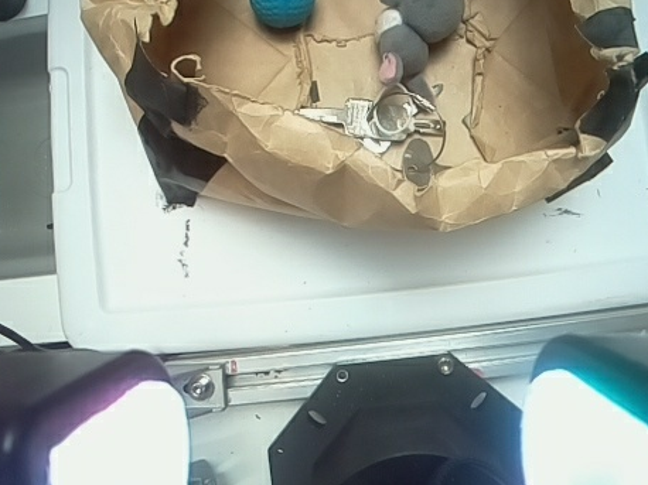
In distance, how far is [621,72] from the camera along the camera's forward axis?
0.181 metres

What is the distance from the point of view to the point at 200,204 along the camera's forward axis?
0.971ft

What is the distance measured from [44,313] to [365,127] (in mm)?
240

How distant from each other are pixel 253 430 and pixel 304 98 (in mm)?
209

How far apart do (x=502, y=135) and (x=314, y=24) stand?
14.0 centimetres

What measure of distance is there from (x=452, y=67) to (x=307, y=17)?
9.6cm

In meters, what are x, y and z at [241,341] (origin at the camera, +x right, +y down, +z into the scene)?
(-0.051, 0.061, 0.293)

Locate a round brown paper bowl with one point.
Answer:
(336, 173)

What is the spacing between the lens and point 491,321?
28.5 centimetres

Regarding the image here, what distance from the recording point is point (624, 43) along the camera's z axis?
0.591 feet

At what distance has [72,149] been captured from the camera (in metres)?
0.301

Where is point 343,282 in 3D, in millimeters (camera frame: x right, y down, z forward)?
(12, 24, 290)

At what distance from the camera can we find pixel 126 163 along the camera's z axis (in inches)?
11.78

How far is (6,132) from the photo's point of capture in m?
0.312

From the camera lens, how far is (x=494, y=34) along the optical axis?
28.4 centimetres
